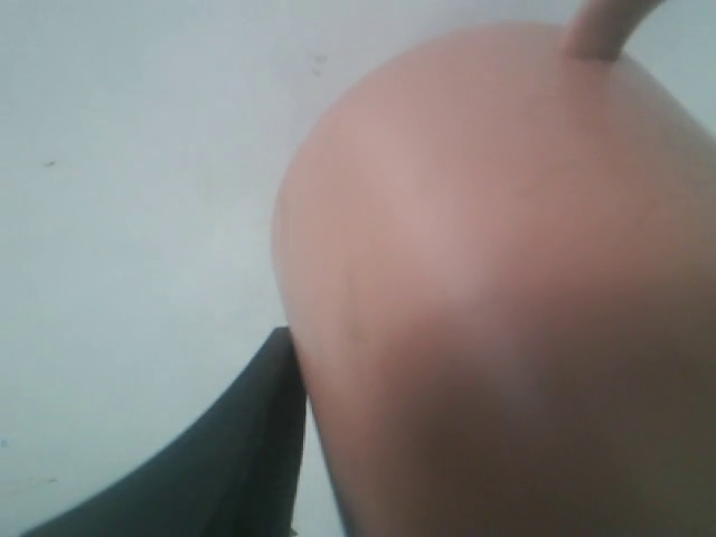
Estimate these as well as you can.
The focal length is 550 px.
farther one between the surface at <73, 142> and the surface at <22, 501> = surface at <22, 501>
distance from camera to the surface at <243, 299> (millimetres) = 142
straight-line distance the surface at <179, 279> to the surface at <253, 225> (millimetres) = 24
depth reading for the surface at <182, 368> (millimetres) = 154
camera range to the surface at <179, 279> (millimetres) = 135
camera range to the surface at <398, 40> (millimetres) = 109
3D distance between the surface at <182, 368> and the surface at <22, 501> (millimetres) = 82
